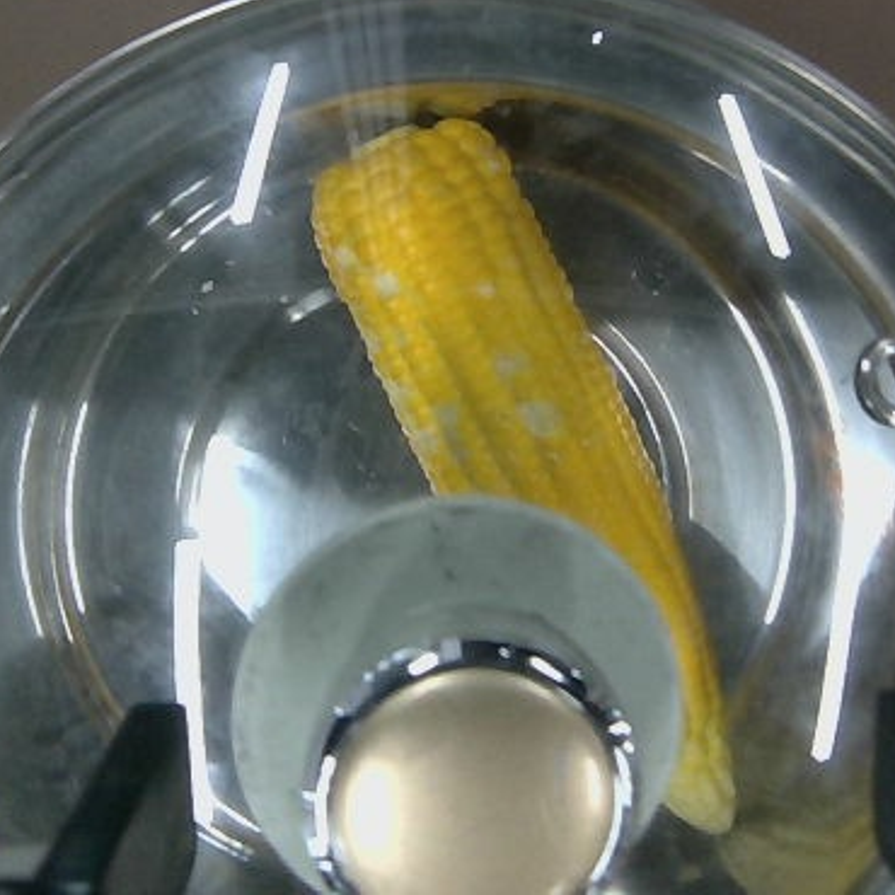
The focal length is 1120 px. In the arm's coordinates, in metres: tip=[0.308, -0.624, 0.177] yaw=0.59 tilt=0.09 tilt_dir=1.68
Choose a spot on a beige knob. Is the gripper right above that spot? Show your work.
Beige knob: at (472, 784)
Spot straight below the gripper: (528, 727)
Gap right in the picture ≈ -0.009 m
Gap up in the picture ≈ 0.000 m
Picture right, in the arm's axes = (cos(yaw), sin(yaw)) = (cos(0.59), sin(0.59)) = (0.831, 0.556)
Picture up, in the arm's axes = (-sin(yaw), cos(yaw)) = (-0.556, 0.831)
Move = gap right · picture right + gap up · picture up = -0.009 · (0.831, 0.556) + 0.000 · (-0.556, 0.831) = (-0.007, -0.005) m
New position = tip + move = (0.308, -0.624) + (-0.007, -0.005) = (0.301, -0.629) m
Length of the move = √((-0.007)² + (-0.005)²) = 0.009 m
Lined up (within 0.02 m)? 0.009 < 0.02, so yes
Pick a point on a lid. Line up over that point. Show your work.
Lid: at (102, 405)
Spot straight below the gripper: (528, 727)
Gap right in the picture ≈ -0.089 m
Gap up in the picture ≈ 0.038 m
Picture right, in the arm's axes = (cos(yaw), sin(yaw)) = (cos(0.59), sin(0.59)) = (0.831, 0.556)
Picture up, in the arm's axes = (-sin(yaw), cos(yaw)) = (-0.556, 0.831)
Move = gap right · picture right + gap up · picture up = -0.089 · (0.831, 0.556) + 0.038 · (-0.556, 0.831) = (-0.095, -0.018) m
New position = tip + move = (0.308, -0.624) + (-0.095, -0.018) = (0.213, -0.642) m
Length of the move = √((-0.095)² + (-0.018)²) = 0.097 m
Lined up before the move (within 0.02 m)? 0.097 ≥ 0.02, so no
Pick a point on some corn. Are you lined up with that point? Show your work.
Corn: at (451, 284)
Spot straight below the gripper: (528, 727)
Gap right in the picture ≈ -0.006 m
Gap up in the picture ≈ 0.064 m
Picture right, in the arm's axes = (cos(yaw), sin(yaw)) = (cos(0.59), sin(0.59)) = (0.831, 0.556)
Picture up, in the arm's axes = (-sin(yaw), cos(yaw)) = (-0.556, 0.831)
Move = gap right · picture right + gap up · picture up = -0.006 · (0.831, 0.556) + 0.064 · (-0.556, 0.831) = (-0.041, 0.050) m
New position = tip + move = (0.308, -0.624) + (-0.041, 0.050) = (0.267, -0.574) m
Length of the move = √((-0.041)² + 0.050²) = 0.065 m
Lined up (within 0.02 m)? 0.065 ≥ 0.02, so no
